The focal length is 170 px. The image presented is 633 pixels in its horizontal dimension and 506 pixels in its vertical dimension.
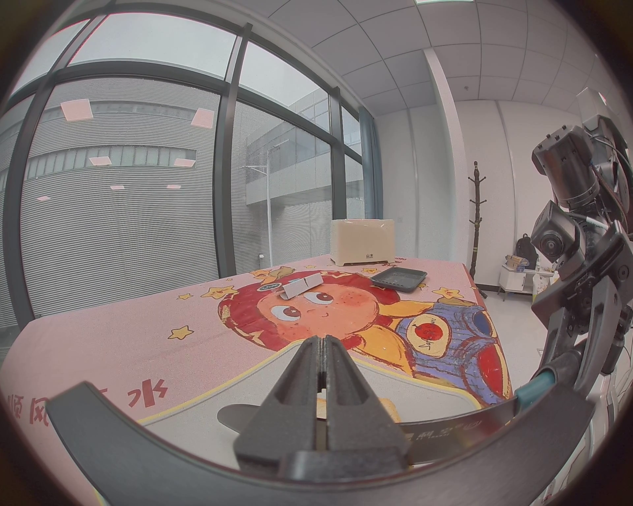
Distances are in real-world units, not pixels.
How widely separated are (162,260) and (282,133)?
1.425 metres

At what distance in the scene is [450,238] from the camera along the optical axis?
2.105 metres

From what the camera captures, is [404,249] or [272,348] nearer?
[272,348]

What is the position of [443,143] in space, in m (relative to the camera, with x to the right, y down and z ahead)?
(1.909, -1.625, 1.917)

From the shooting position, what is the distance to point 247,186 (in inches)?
46.78

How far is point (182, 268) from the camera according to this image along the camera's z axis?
91.4 cm

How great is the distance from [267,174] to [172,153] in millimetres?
739

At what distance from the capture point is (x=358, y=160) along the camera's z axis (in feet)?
8.138

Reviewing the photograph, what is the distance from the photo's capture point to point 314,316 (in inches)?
10.03

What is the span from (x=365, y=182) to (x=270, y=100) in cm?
176.1

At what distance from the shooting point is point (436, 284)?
35.3 centimetres

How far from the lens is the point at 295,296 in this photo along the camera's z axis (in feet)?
1.084

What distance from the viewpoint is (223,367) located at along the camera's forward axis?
0.142 metres

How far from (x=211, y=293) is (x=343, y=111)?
116.95 inches

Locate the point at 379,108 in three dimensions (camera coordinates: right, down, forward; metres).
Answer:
(1.061, -2.407, 2.236)

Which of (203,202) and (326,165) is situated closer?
(203,202)

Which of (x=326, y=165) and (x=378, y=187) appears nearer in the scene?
(x=326, y=165)

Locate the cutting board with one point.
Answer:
[191, 422]
